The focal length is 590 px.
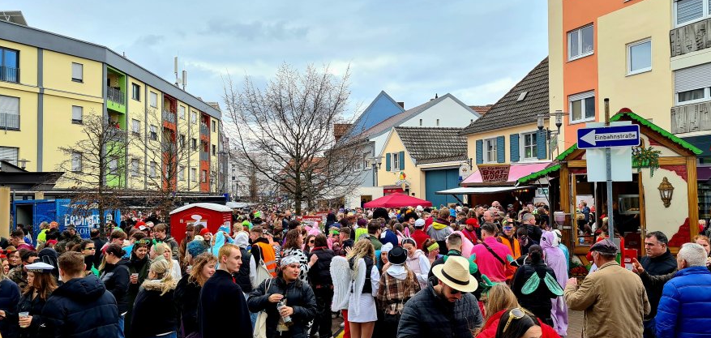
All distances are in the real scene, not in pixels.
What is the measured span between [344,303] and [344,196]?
14838 millimetres

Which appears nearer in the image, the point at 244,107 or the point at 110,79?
the point at 244,107

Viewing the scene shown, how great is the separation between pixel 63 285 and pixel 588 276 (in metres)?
4.95

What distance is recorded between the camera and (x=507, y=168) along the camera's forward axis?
24.1m

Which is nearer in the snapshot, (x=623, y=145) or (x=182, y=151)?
(x=623, y=145)

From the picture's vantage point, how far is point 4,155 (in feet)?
112

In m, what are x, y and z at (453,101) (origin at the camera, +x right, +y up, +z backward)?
(8.18, 5.62, -49.48)

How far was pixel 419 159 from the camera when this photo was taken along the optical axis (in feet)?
129

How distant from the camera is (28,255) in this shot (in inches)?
319

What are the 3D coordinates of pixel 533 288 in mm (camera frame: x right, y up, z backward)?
(2272, -1519, -7570)

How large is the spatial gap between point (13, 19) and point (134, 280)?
1486 inches

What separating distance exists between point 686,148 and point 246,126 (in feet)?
46.5

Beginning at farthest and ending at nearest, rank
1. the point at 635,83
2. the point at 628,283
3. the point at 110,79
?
the point at 110,79 > the point at 635,83 > the point at 628,283

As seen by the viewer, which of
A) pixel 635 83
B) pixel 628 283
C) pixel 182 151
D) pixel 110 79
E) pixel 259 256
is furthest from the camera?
pixel 110 79

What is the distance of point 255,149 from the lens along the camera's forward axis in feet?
69.9

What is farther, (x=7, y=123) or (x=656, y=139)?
(x=7, y=123)

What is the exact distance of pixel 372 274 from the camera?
25.1 ft

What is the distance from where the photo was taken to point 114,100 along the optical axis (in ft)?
132

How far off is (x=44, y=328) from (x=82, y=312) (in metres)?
0.32

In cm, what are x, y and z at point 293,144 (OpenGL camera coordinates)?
(-224, 87, -2118)

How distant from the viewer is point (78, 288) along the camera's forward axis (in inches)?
209

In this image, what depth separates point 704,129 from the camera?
18.8m

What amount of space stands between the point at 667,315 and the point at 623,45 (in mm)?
18635
